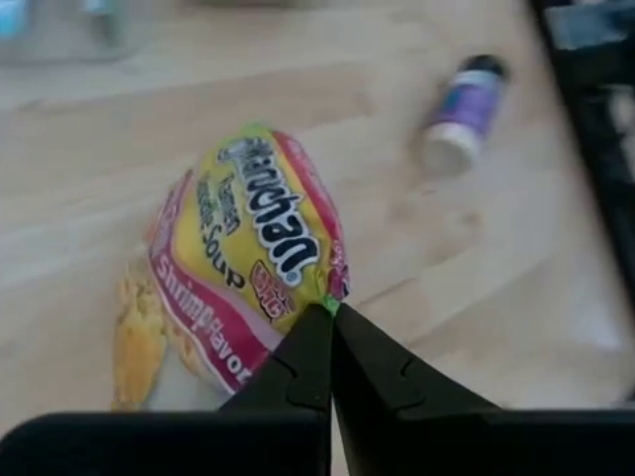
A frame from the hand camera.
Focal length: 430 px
depth of point (56,257)
From where the picture was taken, point (56,257) is about 22.8 cm away.
Roughly how far is point (175,155) from point (306,316) in the actual scene?
From point (175,155) to point (306,316) it is 21.1 cm.
At what distance from the camera does point (277,220) appear?
The distance from the camera to point (277,220) is 12.7 cm.
am i right that point (306,316) is further from camera than point (169,23)
Write 1 for yes and 0 for no.
0
Tell me how far into the scene point (287,46) sits, measured from the camera.
The z-distance from the camera to point (287,46) is 33.2 cm.
I wonder if point (175,155) is further away from the camera than point (453,317). Write 1 for yes and 0 for no.
0
Could you tell me how far apart point (169,23) and point (277,220) really are?
The segment joining point (169,23) and point (277,220) has a length of 22.8 cm.
